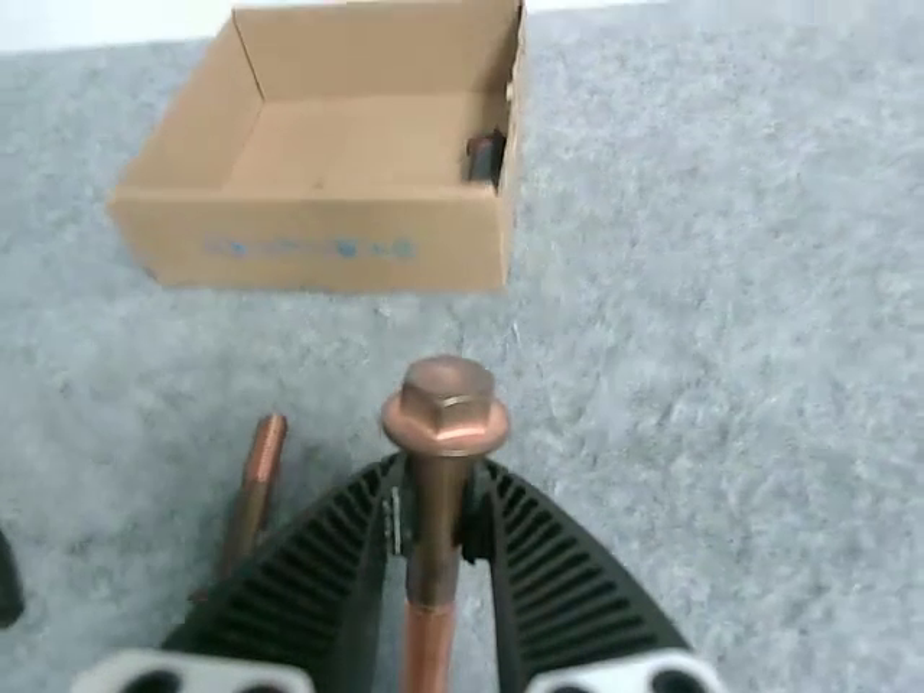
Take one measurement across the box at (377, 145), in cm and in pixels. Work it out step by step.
Actual size ~ 15.4 cm
Edge pixels: (145, 145), (516, 145)
Size in the image = 516 - 145 = 371 px
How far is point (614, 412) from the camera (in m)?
0.224
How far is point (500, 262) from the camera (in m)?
0.250
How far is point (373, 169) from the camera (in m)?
0.322
